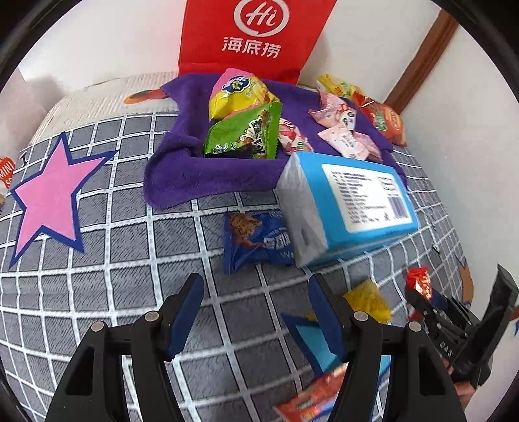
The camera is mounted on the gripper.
Question: If the left and right halves of the photo were swapped, would the blue tissue pack end up in the left half?
Answer: yes

Question: If the blue tissue pack were mistakenly moved to exactly where the blue packet at column 256, row 240 is, would it shift to the right or left?
Answer: left

